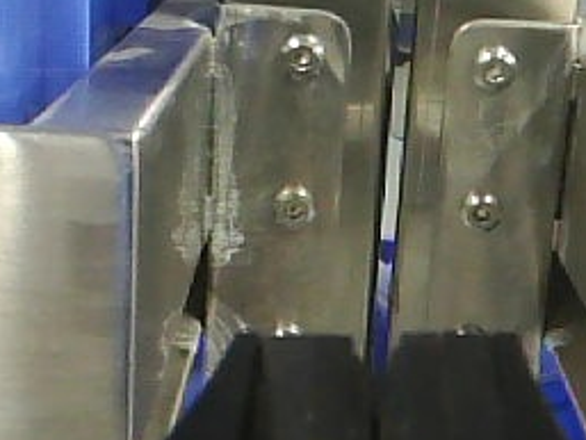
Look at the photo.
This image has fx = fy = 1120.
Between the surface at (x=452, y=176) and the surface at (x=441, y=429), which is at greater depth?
The surface at (x=452, y=176)

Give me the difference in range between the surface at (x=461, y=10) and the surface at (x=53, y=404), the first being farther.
9.6 cm

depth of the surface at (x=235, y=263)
33.0 cm

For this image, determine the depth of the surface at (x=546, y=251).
33.2 cm

